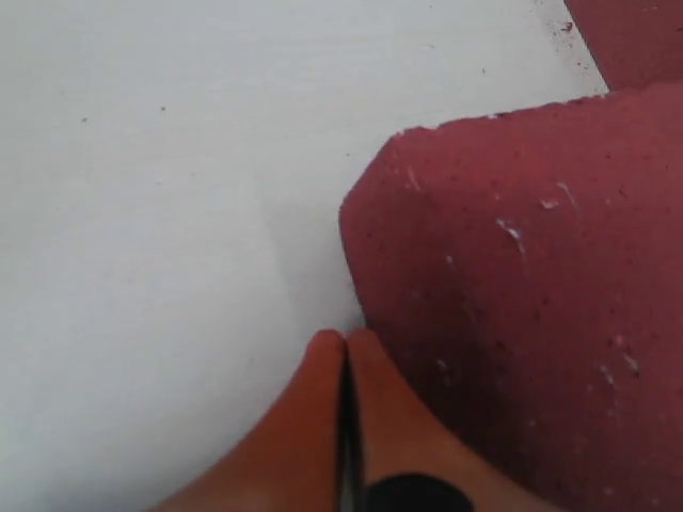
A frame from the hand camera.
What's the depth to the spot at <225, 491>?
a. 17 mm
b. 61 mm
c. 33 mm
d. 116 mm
b. 61 mm
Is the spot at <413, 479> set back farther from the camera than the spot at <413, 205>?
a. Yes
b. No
b. No
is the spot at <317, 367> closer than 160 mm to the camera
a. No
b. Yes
b. Yes
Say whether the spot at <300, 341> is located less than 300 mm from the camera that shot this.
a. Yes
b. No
a. Yes
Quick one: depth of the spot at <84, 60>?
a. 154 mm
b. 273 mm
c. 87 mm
a. 154 mm
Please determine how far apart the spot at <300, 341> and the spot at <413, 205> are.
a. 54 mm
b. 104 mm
a. 54 mm
